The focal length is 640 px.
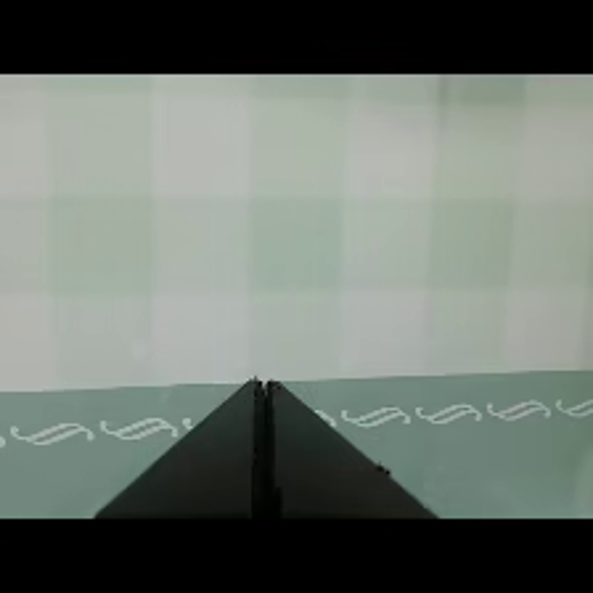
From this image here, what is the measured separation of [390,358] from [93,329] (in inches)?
5.11

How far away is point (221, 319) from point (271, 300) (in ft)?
0.075

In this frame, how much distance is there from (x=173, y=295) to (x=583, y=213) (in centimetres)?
18.8

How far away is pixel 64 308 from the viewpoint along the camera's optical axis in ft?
0.856

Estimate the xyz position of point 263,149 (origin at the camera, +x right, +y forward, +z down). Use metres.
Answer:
(-0.005, 0.262, -0.065)

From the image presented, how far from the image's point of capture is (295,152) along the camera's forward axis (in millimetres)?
264

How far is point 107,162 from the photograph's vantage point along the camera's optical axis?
0.254 metres

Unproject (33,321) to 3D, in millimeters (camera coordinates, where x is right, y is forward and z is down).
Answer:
(-99, 260, 6)

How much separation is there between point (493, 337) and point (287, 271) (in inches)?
4.02

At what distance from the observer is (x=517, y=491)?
12.18 inches

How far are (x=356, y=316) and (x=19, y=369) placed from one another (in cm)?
14.4

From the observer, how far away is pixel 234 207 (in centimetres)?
26.4

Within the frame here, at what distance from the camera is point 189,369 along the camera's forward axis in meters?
0.273

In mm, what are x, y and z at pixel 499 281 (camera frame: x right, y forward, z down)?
(101, 288, -11)

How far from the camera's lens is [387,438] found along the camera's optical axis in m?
0.294

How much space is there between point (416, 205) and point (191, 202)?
9.7 cm

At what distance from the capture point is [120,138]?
253mm

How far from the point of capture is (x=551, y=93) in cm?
27.7
